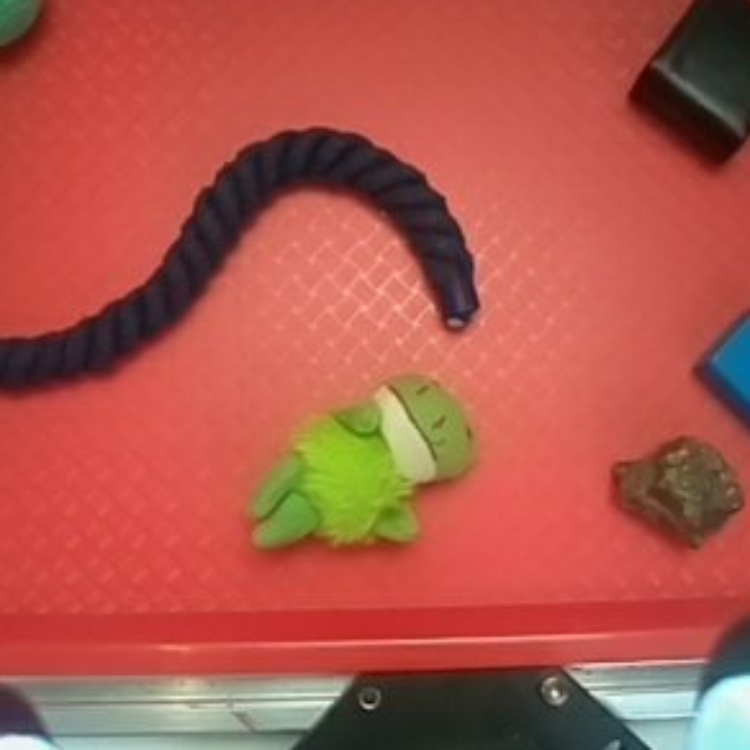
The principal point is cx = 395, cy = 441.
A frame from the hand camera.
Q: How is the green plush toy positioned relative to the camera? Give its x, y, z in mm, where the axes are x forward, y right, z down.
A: (257, -10, 8)
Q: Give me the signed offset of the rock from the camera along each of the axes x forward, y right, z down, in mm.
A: (257, 86, 14)
